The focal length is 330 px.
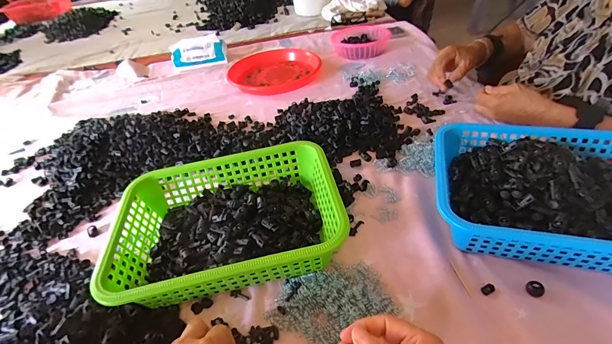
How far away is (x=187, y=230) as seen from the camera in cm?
47.2

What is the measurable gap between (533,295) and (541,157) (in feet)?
0.578

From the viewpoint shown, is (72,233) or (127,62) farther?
(127,62)

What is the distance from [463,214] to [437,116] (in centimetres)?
29.2

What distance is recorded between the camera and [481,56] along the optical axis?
28.38 inches

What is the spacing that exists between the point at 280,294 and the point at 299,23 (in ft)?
3.470

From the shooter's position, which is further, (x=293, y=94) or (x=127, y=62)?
(x=127, y=62)

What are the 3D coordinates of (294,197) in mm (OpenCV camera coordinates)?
(-18, 40, 505)

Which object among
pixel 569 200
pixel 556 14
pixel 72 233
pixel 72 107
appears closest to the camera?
pixel 569 200

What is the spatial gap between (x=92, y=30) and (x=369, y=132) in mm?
1417

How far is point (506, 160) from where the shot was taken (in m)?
0.454

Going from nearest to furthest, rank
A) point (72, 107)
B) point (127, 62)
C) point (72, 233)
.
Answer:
point (72, 233) → point (72, 107) → point (127, 62)

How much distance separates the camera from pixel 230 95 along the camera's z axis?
845mm

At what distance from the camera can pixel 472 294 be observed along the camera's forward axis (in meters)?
0.385

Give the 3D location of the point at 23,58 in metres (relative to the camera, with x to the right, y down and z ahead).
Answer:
(-1.100, -0.441, 1.267)

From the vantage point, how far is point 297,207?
1.598 ft

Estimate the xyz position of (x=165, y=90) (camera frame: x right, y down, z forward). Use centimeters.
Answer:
(-39.5, -23.0, 91.2)

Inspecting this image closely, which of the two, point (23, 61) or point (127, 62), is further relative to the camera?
point (23, 61)

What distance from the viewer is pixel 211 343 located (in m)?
0.287

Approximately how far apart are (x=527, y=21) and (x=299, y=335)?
853 mm

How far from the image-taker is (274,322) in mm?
382

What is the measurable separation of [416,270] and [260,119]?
1.551 ft

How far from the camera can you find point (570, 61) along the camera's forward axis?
0.603 meters
